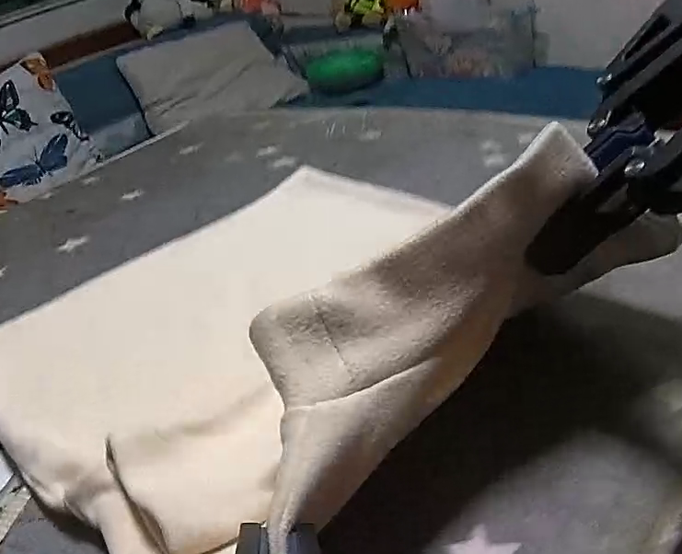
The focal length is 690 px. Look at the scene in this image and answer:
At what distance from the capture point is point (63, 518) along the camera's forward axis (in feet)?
0.761

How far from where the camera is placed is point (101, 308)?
1.258ft

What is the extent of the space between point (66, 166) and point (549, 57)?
5.398ft

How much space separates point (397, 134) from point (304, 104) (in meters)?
1.748

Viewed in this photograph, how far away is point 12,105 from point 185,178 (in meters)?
1.574

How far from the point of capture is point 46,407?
0.298m

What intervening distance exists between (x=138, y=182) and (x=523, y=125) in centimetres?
36.5

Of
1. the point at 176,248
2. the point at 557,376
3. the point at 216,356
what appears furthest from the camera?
the point at 176,248

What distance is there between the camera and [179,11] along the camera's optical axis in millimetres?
2479

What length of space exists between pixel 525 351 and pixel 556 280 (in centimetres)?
5.1

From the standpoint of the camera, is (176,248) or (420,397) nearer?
(420,397)

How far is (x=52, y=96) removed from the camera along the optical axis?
1.980 metres

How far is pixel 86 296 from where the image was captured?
1.313ft

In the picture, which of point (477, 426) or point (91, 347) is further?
point (91, 347)

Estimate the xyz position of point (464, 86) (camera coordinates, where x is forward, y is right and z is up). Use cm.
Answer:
(210.0, 39.7, 61.5)

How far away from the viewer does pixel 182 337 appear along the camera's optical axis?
0.333 metres

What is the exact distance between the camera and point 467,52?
215.2cm

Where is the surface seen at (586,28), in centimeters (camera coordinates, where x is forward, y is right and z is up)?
(209.5, 83.4, 85.4)

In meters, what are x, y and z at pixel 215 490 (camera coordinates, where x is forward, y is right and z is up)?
(0.202, -0.039, -0.066)

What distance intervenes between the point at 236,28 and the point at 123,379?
2.502m

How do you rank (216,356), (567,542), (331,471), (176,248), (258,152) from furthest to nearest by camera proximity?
(258,152) > (176,248) > (216,356) > (567,542) > (331,471)

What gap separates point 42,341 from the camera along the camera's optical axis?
0.359 metres

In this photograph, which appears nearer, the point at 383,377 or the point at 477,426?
the point at 383,377
